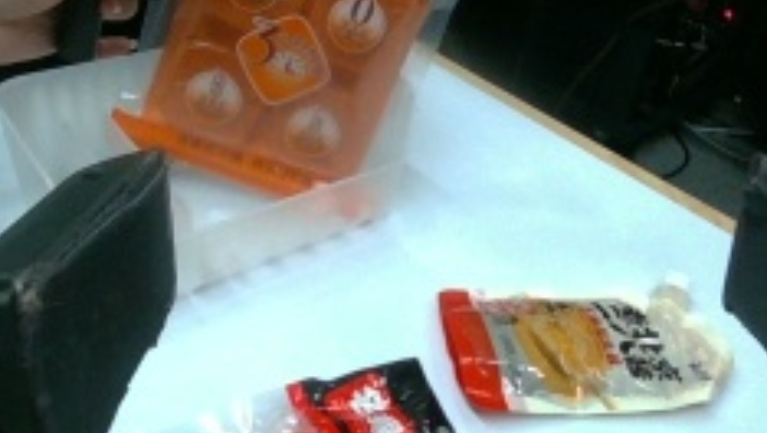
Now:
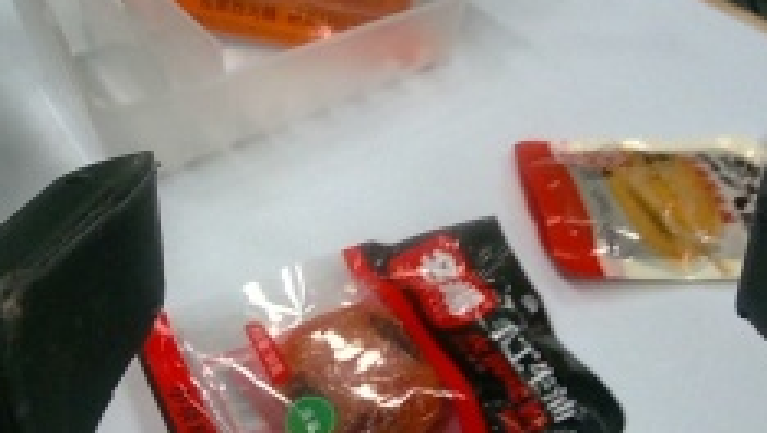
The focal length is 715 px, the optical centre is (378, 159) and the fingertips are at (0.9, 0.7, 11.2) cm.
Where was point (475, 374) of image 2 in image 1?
out of view
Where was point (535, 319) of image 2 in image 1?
out of view
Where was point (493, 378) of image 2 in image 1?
out of view
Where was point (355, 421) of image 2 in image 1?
out of view
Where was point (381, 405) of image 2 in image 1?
out of view
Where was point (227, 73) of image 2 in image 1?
[195, 232]
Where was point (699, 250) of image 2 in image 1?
[589, 389]
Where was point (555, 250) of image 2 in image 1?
[467, 387]
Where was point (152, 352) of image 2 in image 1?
out of view
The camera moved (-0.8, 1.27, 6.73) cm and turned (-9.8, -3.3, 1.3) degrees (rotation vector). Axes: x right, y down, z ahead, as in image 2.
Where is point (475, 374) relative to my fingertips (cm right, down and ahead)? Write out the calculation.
Match in image 1: out of view, so can't triangulate
Depth by eye ~ 25.7 cm
Right of the camera = (x - centre x) * depth / focal length = (475 - 378) * 25.7 / 715 = 3.5 cm
Down from the camera = (y - centre y) * depth / focal length = (374 - 159) * 25.7 / 715 = 7.7 cm
Offset = (right, down, depth) - fingertips = (3.5, 7.7, 25.7) - (0.9, 0.7, 11.2) = (2.6, 7.0, 14.5) cm
Would the fingertips close on that exact spot? no
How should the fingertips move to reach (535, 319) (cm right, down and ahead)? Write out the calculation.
Match in image 1: out of view, so can't triangulate
Depth by eye ~ 28.6 cm
Right of the camera = (x - centre x) * depth / focal length = (535 - 378) * 28.6 / 715 = 6.3 cm
Down from the camera = (y - centre y) * depth / focal length = (319 - 159) * 28.6 / 715 = 6.4 cm
Offset = (right, down, depth) - fingertips = (6.3, 6.4, 28.6) - (0.9, 0.7, 11.2) = (5.4, 5.7, 17.4) cm
Would the fingertips close on that exact spot? no
